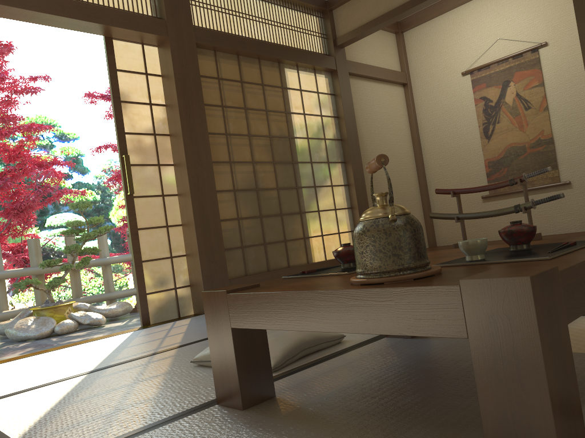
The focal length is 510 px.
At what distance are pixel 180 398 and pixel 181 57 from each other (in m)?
3.14

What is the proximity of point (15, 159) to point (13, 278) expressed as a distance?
1.64 meters

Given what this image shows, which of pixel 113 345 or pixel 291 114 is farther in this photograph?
pixel 291 114

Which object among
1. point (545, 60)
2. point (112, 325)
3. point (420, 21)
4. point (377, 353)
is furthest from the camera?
point (420, 21)

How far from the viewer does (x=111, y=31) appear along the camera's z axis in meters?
3.81

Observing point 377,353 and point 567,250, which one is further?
point 377,353

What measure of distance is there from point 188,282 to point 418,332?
130 inches

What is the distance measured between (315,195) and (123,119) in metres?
2.01

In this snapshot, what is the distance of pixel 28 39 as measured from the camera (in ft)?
31.1

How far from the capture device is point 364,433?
1.17m

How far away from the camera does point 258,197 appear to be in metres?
4.59

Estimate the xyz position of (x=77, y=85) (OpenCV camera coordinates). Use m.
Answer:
(-4.19, -2.60, 9.87)

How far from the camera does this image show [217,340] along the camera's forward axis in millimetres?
1523

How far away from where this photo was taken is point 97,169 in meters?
9.90

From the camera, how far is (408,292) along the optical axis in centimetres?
102

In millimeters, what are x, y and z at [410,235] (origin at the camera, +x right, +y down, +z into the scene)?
(268, 38, 1152)

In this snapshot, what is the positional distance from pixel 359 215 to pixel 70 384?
12.3 feet

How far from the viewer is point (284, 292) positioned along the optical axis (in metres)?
1.29

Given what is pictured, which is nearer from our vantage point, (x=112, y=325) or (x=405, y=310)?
(x=405, y=310)

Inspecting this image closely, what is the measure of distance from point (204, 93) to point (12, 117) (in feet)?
8.92

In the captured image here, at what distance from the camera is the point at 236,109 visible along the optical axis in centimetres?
455

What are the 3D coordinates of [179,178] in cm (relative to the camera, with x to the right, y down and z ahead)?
(-91, -33, 410)

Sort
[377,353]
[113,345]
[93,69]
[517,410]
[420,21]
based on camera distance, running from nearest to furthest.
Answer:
1. [517,410]
2. [377,353]
3. [113,345]
4. [420,21]
5. [93,69]
